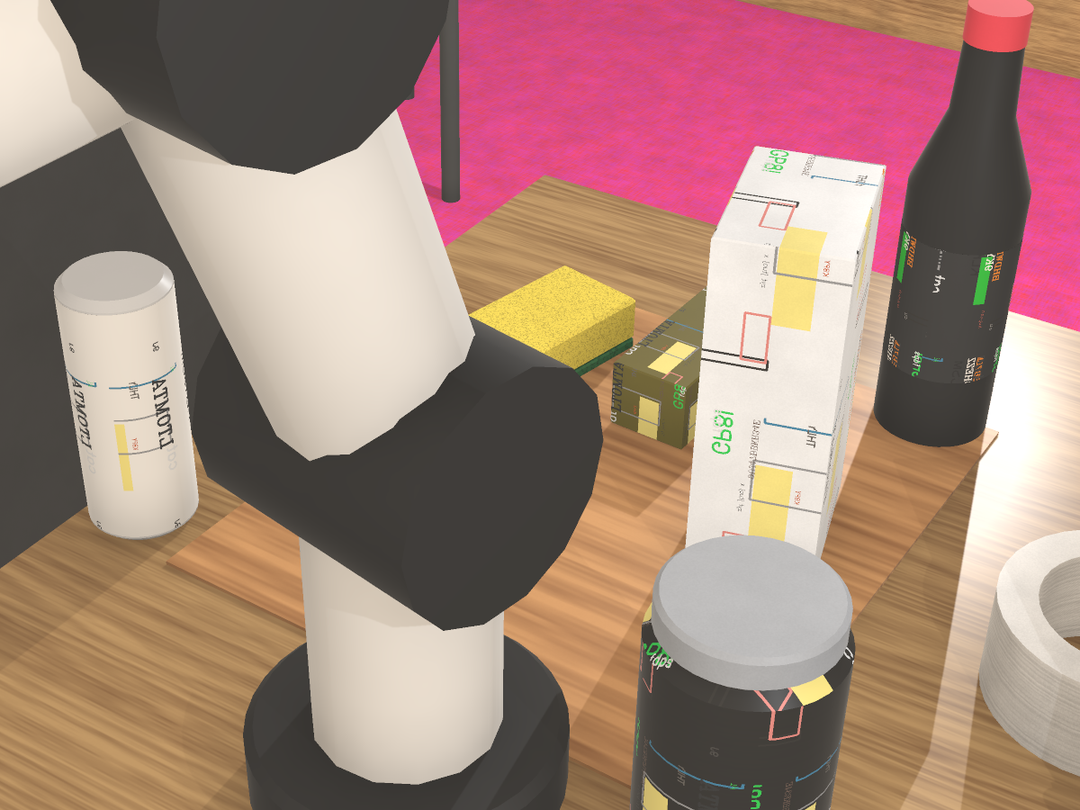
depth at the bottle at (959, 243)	85 centimeters
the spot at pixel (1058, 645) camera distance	72 centimeters
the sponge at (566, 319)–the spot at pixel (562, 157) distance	185 centimeters
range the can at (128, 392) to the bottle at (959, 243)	40 centimeters
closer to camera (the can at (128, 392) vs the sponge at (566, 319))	the can
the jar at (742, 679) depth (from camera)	59 centimeters
